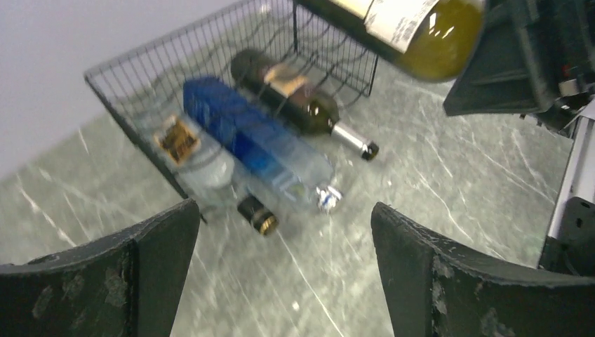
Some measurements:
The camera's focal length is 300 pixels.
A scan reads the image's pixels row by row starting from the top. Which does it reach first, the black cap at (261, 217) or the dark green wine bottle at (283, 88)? the dark green wine bottle
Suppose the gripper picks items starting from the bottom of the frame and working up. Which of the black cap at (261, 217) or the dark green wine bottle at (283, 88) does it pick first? the black cap
